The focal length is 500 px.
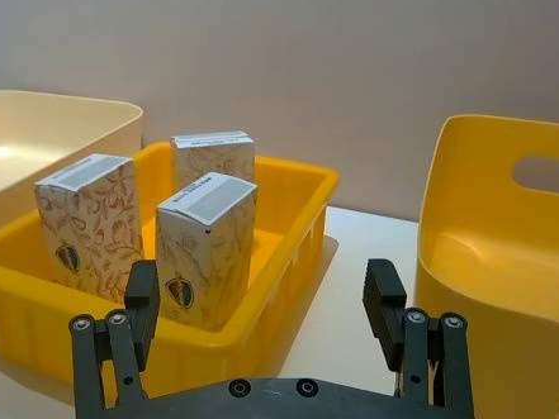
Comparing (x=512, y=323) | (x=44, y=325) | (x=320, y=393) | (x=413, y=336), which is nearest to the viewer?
(x=320, y=393)

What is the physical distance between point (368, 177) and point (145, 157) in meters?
0.22

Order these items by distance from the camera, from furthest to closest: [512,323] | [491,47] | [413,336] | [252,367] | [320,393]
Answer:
[491,47] → [252,367] → [512,323] → [413,336] → [320,393]

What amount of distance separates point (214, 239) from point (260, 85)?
0.28 m

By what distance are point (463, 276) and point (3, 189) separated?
0.36 metres

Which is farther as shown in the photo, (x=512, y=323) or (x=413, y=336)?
(x=512, y=323)

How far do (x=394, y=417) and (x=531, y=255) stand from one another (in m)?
0.39

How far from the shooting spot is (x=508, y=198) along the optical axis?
45.3 centimetres

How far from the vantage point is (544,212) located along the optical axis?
17.68 inches

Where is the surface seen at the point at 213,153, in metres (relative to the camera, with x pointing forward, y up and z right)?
(0.374, 0.042, -0.050)

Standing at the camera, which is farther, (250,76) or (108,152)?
(250,76)

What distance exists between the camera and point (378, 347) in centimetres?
34.3

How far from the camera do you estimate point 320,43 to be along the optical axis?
0.47 meters

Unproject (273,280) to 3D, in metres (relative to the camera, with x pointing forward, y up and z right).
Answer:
(0.275, -0.038, -0.004)

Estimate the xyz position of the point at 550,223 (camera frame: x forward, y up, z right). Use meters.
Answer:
(0.450, -0.011, 0.232)

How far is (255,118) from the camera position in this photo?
0.52m

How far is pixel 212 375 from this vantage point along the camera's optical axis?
242 mm

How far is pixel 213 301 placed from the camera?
0.29 meters

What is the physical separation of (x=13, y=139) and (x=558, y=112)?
599mm

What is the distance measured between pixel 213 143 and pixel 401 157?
8.06 inches

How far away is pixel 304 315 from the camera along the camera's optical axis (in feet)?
1.20

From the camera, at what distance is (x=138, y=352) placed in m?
0.14

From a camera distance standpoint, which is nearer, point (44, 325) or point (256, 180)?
point (44, 325)
